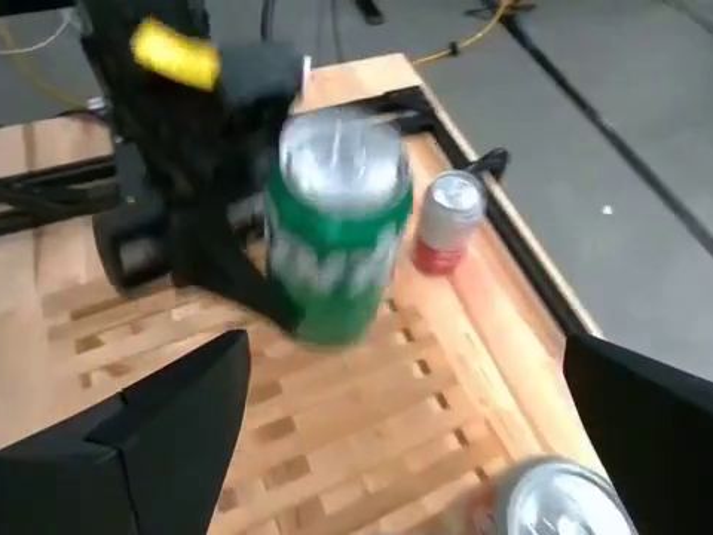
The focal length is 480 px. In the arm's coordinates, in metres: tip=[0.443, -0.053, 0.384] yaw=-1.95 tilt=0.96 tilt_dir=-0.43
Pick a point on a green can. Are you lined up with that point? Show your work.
Green can: pixel (337, 201)
Where the gripper would land, going straight down: (369, 503)
Gap right in the picture ≈ -0.023 m
Gap up in the picture ≈ 0.078 m
Picture right, in the arm's axes = (cos(yaw), sin(yaw)) = (cos(-1.95), sin(-1.95)) = (-0.370, -0.929)
Picture up, in the arm's axes = (-sin(yaw), cos(yaw)) = (0.929, -0.370)
Move = gap right * picture right + gap up * picture up = -0.023 * (-0.370, -0.929) + 0.078 * (0.929, -0.370) = (0.081, -0.007) m
New position = tip + move = (0.443, -0.053) + (0.081, -0.007) = (0.524, -0.060) m
Length of the move = sqrt(0.081^2 + (-0.007)^2) = 0.081 m
Lined up (within 0.02 m)? 0.081 >= 0.02, so no
